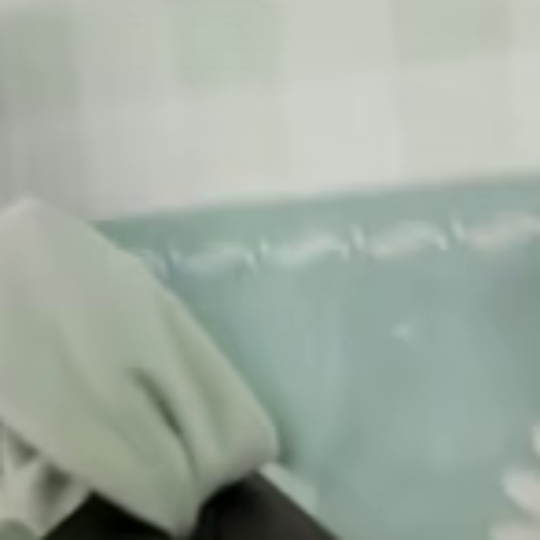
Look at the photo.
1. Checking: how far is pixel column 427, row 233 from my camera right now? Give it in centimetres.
about 32.5 centimetres
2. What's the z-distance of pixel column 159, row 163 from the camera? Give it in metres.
about 0.336 metres
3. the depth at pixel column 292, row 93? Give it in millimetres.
about 327 millimetres
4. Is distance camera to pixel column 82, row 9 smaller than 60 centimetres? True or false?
true
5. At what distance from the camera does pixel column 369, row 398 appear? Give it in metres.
about 0.333 metres
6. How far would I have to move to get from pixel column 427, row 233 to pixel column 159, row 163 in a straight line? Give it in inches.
about 4.2 inches
